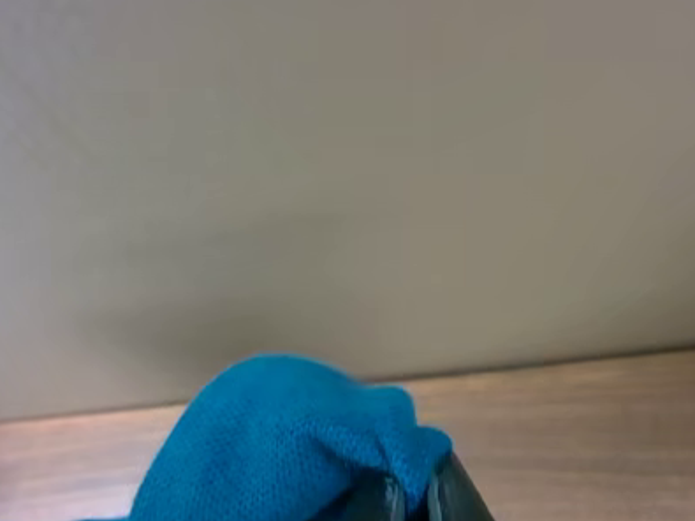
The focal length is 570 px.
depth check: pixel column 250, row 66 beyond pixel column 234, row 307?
no

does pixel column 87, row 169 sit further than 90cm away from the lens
no

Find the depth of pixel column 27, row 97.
approx. 37.3cm

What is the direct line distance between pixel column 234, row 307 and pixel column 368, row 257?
approx. 15.2cm

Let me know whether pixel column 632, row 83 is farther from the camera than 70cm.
no

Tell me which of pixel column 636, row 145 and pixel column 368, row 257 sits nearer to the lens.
pixel column 636, row 145

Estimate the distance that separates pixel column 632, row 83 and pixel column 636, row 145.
approx. 4.9cm

